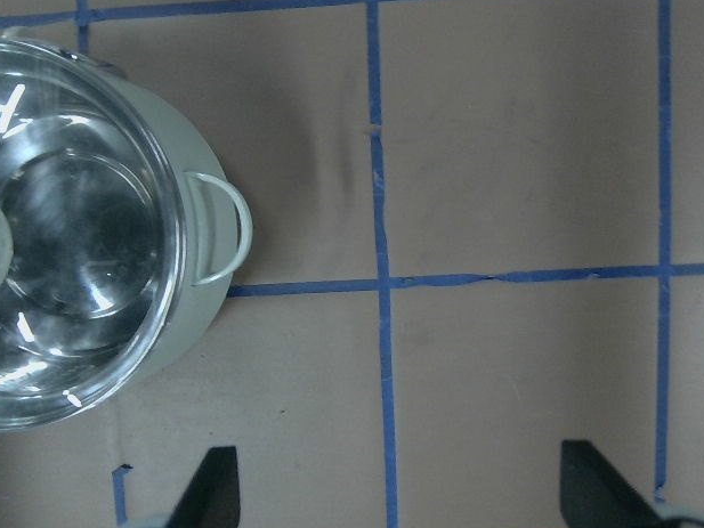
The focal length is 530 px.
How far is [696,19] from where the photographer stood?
415 mm

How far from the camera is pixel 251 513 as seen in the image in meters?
0.474

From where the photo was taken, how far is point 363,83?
17.03 inches

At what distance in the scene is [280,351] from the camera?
45.8cm

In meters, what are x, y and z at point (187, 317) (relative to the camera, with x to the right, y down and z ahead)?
(-0.108, 0.035, 0.350)

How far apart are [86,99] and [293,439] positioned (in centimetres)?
31.2

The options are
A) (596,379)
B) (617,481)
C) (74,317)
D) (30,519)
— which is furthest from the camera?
(30,519)

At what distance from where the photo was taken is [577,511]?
5.20 inches

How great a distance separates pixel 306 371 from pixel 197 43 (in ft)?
0.949

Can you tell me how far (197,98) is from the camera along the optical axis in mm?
440

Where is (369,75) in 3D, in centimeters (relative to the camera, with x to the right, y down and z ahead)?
(1.4, -15.5, 43.2)

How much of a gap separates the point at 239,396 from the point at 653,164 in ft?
1.313

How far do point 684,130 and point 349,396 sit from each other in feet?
1.165

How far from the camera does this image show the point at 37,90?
350mm

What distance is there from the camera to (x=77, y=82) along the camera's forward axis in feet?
1.047

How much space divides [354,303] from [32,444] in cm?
31.8

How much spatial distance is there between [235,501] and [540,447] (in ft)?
1.247

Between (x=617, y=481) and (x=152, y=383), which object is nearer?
(x=617, y=481)

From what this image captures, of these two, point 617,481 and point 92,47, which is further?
point 92,47

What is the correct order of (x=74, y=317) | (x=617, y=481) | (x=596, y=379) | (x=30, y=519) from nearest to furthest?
(x=617, y=481)
(x=74, y=317)
(x=596, y=379)
(x=30, y=519)

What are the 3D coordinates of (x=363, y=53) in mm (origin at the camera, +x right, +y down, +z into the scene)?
(9, -173, 430)

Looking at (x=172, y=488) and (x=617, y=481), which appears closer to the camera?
(x=617, y=481)

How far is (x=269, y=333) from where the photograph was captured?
45.6 centimetres
